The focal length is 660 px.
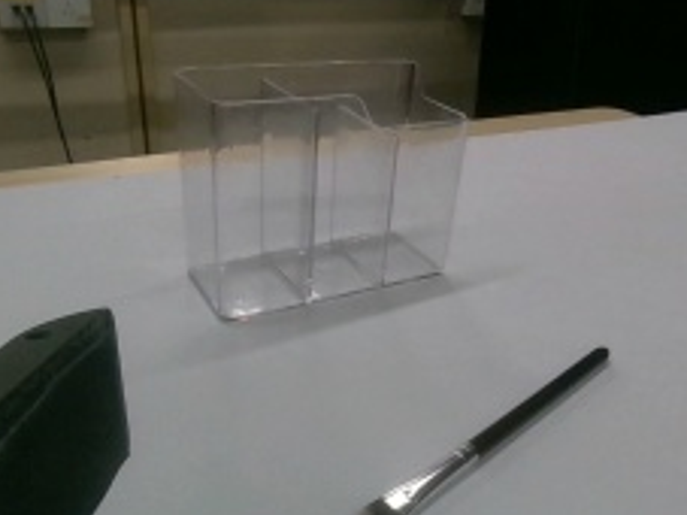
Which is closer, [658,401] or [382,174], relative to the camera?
[658,401]

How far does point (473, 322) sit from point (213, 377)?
4.98 inches

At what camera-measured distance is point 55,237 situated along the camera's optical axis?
367 mm

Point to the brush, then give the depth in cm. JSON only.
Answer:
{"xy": [485, 440], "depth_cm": 23.5}

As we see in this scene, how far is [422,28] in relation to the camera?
1.81 m

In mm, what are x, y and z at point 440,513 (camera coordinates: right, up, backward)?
(32, -84, -210)

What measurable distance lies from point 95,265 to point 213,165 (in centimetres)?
11.6

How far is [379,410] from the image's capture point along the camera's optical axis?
0.25 meters

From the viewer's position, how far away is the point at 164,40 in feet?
4.85

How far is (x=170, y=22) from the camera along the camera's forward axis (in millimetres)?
1469

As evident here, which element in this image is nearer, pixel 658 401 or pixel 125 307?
pixel 658 401

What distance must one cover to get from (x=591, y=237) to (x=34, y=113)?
1286 mm

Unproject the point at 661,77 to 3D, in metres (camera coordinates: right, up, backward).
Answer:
(0.637, 0.360, -1.311)

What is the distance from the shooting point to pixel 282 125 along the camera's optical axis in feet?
0.88

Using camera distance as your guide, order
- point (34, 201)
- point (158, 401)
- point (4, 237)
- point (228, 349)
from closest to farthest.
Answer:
point (158, 401), point (228, 349), point (4, 237), point (34, 201)

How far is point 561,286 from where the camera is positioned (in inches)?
13.87

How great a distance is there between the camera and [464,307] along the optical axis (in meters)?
0.33

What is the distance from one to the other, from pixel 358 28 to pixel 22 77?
2.635 feet
